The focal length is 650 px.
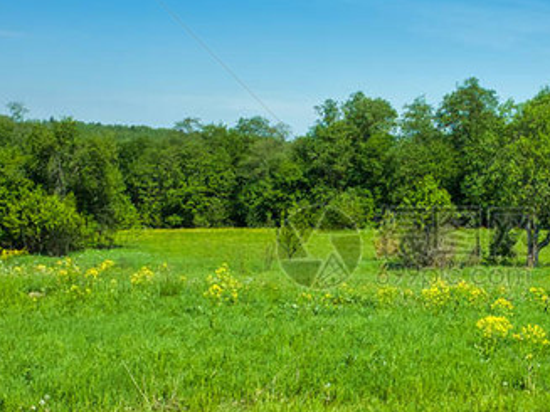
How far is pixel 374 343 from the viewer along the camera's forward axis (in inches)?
392

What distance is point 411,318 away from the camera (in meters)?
11.9

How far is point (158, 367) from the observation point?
8820mm

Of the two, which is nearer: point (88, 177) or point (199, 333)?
point (199, 333)

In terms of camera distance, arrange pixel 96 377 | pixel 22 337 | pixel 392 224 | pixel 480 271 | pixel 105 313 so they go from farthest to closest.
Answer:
pixel 392 224
pixel 480 271
pixel 105 313
pixel 22 337
pixel 96 377

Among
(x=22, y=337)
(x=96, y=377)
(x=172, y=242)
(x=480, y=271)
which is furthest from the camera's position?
(x=172, y=242)

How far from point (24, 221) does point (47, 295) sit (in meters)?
49.4

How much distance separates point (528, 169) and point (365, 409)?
31661mm

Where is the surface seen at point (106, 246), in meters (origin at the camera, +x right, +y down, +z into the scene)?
(-15.00, 4.05, 65.53)

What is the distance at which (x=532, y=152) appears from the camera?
35.4 m

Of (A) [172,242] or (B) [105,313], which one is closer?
(B) [105,313]

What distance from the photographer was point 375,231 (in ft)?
137

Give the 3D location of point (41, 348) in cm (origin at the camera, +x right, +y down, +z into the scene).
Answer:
(-320, 208, 1003)

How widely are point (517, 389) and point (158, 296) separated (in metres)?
9.39

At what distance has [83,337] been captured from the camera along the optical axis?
35.5ft

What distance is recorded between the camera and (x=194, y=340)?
10.5m

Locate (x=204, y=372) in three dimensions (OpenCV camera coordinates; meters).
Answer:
(-0.83, 2.15, 8.55)

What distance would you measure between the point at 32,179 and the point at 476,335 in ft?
208

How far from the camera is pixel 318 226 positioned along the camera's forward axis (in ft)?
156

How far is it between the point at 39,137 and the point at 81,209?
775cm

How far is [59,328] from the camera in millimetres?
11701

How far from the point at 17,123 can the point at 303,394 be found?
86.8 m

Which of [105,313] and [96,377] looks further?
[105,313]
